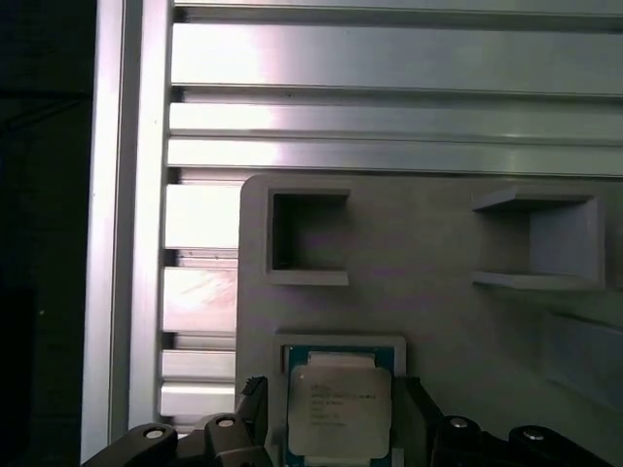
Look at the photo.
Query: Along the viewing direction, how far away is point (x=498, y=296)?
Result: Roughly 178 millimetres from the viewpoint.
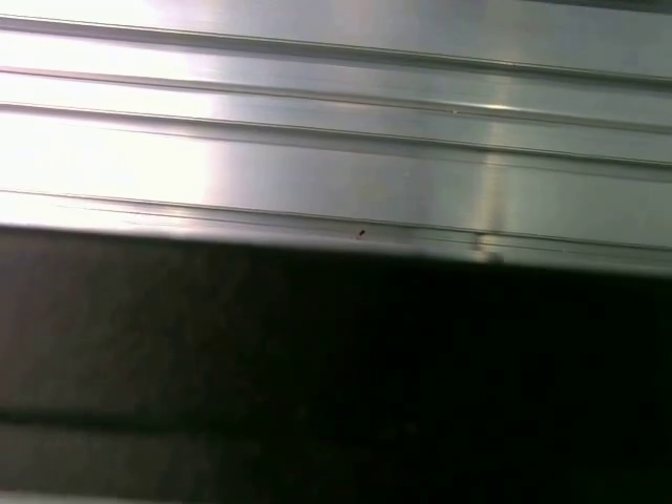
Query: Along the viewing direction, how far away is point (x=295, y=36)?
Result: Roughly 187 millimetres from the viewpoint.
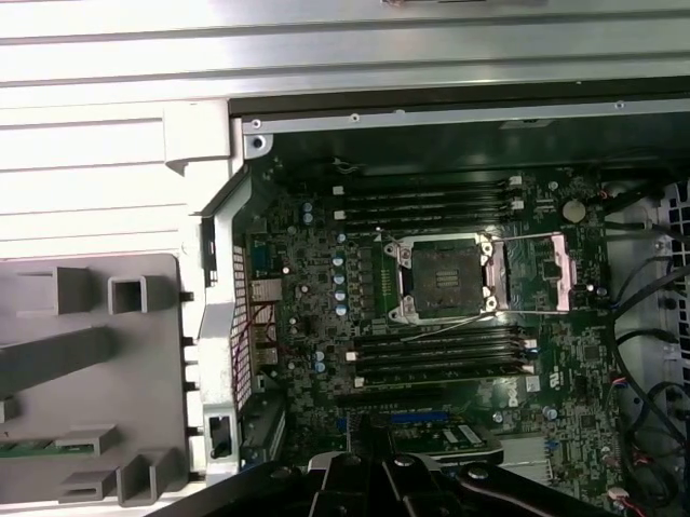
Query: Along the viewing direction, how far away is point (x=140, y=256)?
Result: Roughly 374 millimetres from the viewpoint.
